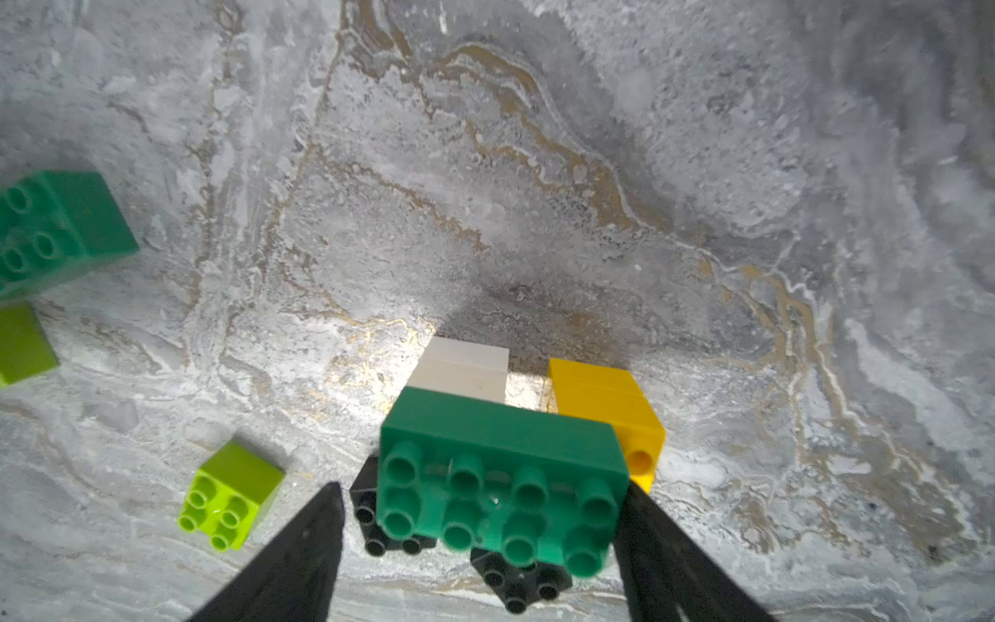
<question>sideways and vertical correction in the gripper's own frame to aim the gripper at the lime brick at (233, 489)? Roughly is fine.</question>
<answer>11 cm left, 5 cm down</answer>
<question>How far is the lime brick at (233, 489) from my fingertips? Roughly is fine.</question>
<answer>approx 13 cm</answer>
